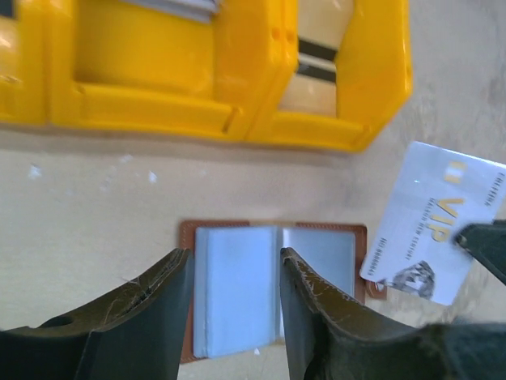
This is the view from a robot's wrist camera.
Query: Exercise: find the lateral displacement from the fingertips to the white credit card located at (x=451, y=188). (Unit: cm) Reply in plain English.
Result: About 11.2 centimeters to the right, I think.
Query: The yellow bin located at (x=155, y=72), relative to the gripper: left side or right side? Reply in plain English.
Result: Left, no doubt.
Query: What is the projected distance from the fingertips to the yellow bin located at (x=155, y=72) along the approach direction in cm? Reply in plain English.
Result: Approx. 14.7 centimeters.
Query: What's the approach-axis offset to the white credit card located at (x=451, y=188) from the fingertips in cm? Reply in plain English.
Result: 4.5 centimeters or so.
